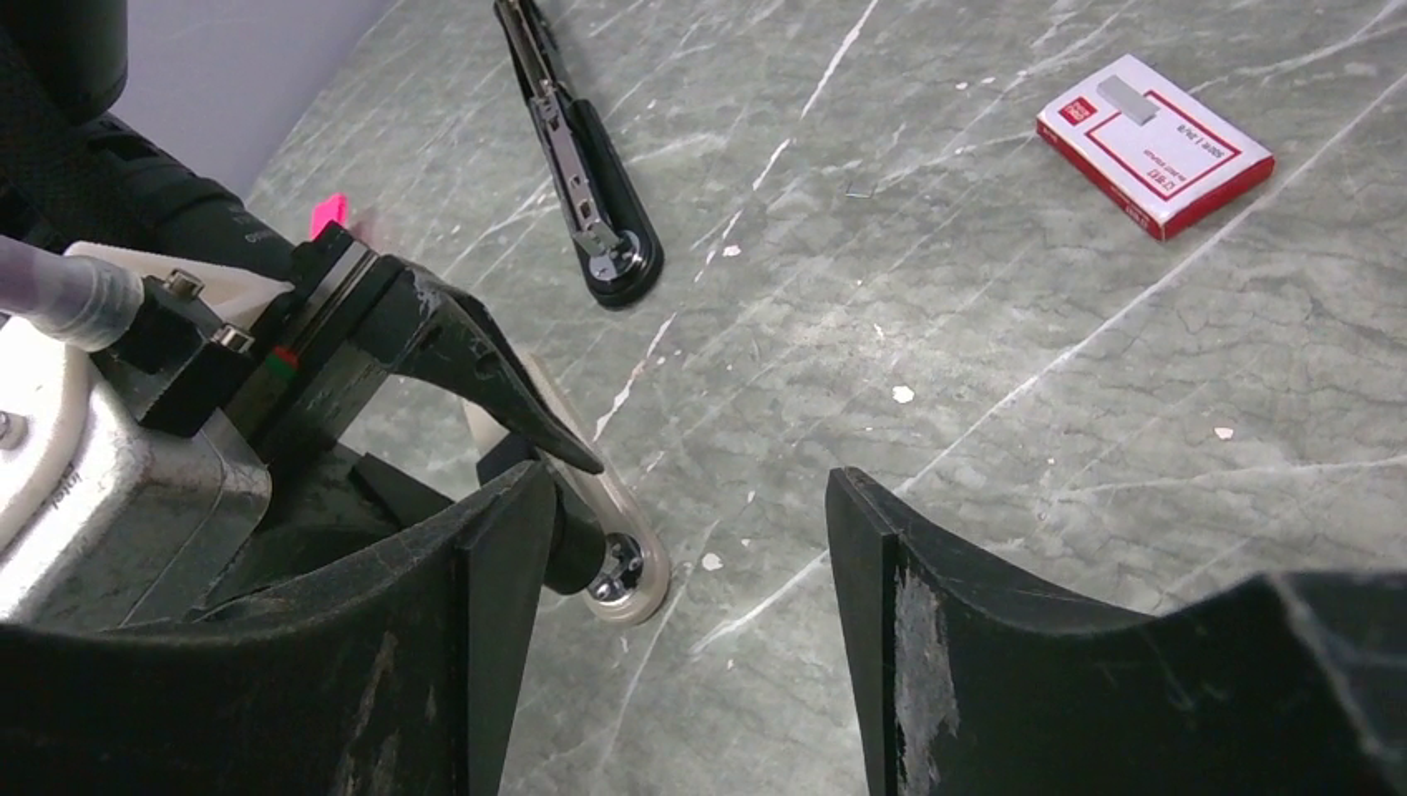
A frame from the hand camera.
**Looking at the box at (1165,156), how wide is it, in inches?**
1.7

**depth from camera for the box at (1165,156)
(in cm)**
24.2

